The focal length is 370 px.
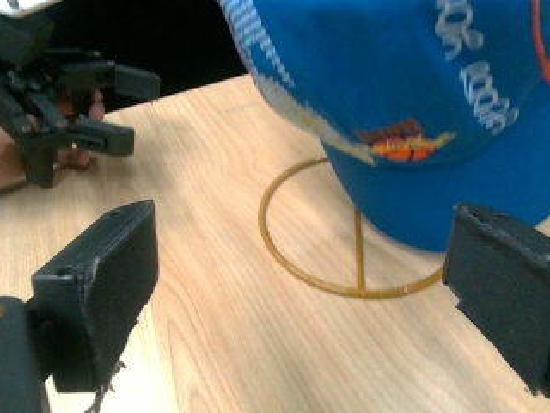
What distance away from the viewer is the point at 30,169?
1.071 ft

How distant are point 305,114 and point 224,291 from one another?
136mm

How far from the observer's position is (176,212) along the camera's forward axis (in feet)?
1.046

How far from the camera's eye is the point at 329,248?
0.921ft

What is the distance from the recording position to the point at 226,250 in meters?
0.285

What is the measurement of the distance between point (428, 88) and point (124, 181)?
288 mm

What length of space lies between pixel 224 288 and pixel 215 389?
68mm

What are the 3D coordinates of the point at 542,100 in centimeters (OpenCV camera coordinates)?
(13.4, -5.3, 19.0)

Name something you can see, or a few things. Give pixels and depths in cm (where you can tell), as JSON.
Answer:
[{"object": "cap", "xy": [451, 104], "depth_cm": 16.2}, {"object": "ring", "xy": [348, 236]}]

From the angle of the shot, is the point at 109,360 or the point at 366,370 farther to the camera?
the point at 366,370

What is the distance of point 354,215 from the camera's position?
0.304 m

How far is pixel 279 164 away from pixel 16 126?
0.704ft

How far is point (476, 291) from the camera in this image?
0.086 meters

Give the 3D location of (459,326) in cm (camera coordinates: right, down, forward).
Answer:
(11.3, 7.3, 23.2)

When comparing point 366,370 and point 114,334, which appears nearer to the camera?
point 114,334

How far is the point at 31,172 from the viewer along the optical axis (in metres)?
0.329

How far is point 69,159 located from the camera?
0.366 metres

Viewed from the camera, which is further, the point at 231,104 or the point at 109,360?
the point at 231,104
